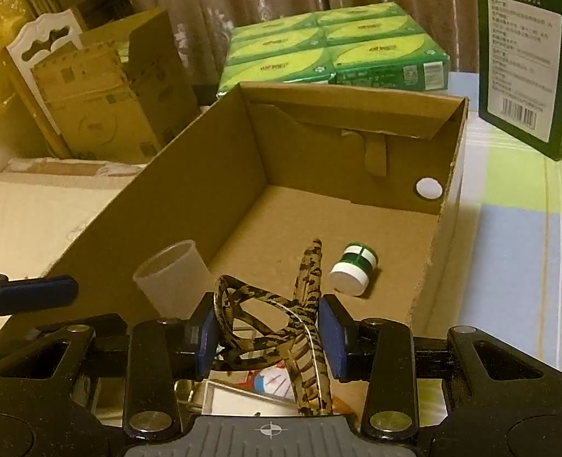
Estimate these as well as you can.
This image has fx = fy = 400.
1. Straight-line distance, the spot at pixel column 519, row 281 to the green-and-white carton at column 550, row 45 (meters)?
About 0.231 m.
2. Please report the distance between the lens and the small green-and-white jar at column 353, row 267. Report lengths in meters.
About 0.315 m.
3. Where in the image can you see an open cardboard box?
column 161, row 209
